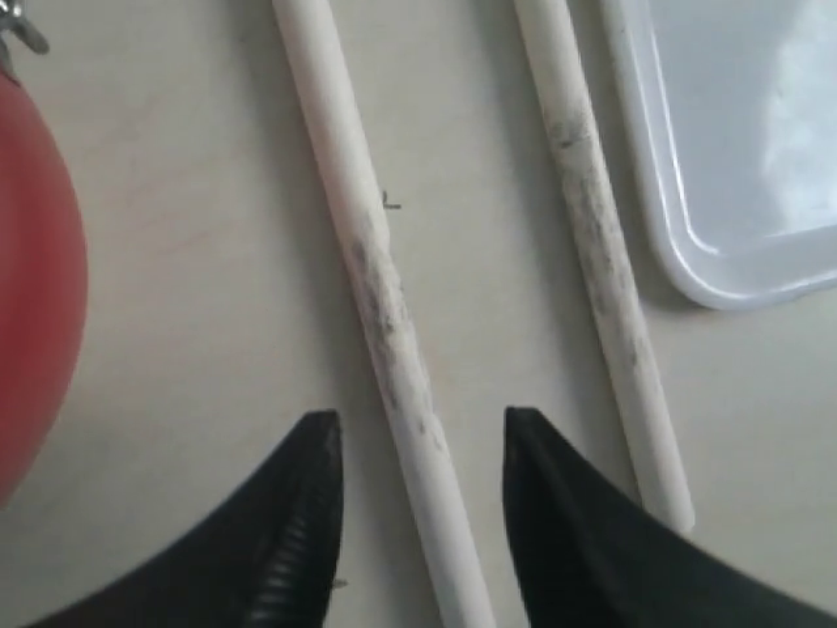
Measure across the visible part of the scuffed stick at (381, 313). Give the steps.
Real size: about 1.2 cm
Edge pixels: (362, 319), (405, 307)
Size in the image = sqrt((405 - 362)^2 + (319 - 307)^2) = 45 px
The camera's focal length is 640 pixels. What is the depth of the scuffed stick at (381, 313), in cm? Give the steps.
Distance = focal length * real size / size in the image = 640 * 1.2 / 45 = 17.1 cm
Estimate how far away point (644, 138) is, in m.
0.193
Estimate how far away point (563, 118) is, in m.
0.188
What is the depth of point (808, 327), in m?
0.217
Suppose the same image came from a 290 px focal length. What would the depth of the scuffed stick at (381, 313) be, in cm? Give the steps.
Distance = focal length * real size / size in the image = 290 * 1.2 / 45 = 7.7 cm
